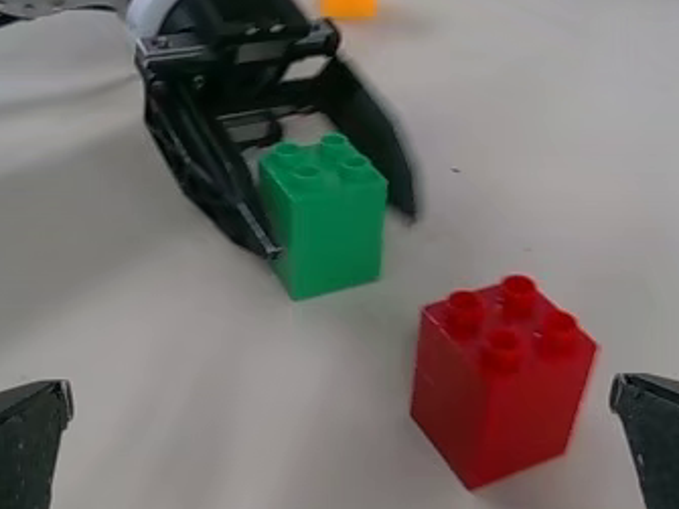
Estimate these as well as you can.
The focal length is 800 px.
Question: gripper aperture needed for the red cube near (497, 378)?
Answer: 5.3 centimeters or so.

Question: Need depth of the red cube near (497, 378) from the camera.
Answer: 18.4 centimeters or so.

